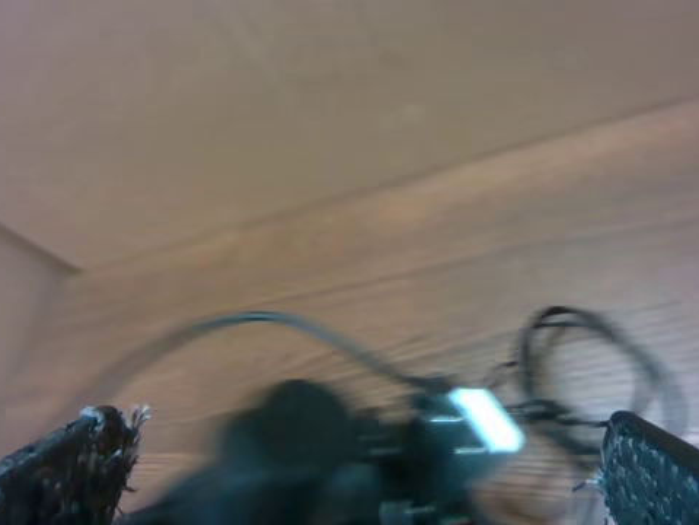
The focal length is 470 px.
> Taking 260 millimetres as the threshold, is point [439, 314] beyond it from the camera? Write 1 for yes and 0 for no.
1
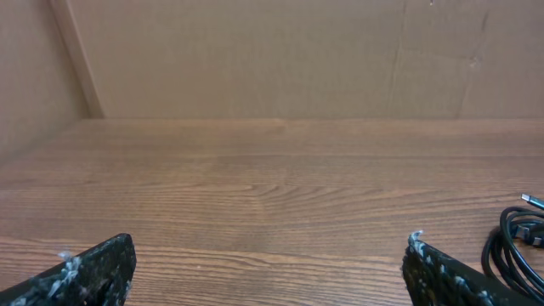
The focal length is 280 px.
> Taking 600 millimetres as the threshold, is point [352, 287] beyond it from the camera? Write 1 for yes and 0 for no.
0
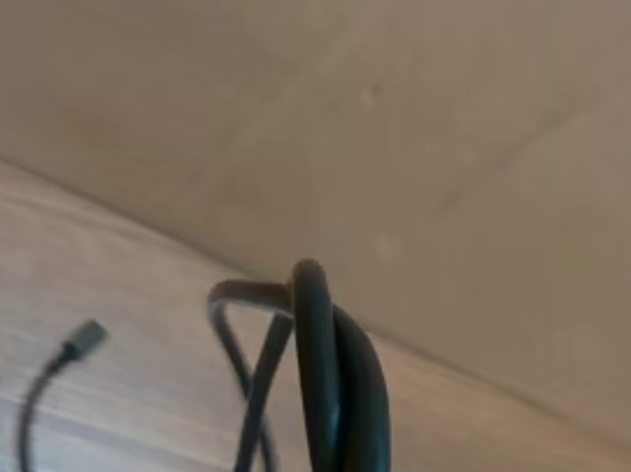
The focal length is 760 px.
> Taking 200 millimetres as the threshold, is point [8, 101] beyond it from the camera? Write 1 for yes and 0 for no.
1
